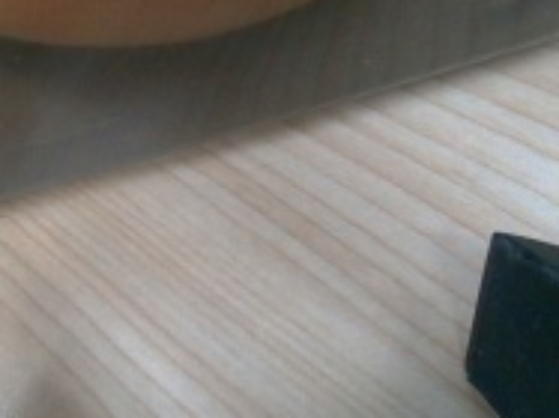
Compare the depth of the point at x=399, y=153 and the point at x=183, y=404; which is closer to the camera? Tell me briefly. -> The point at x=183, y=404 sits closer.
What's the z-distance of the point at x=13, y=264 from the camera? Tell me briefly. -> I'd estimate 11.8 cm.
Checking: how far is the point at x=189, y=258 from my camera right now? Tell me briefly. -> The depth is 11.9 cm.
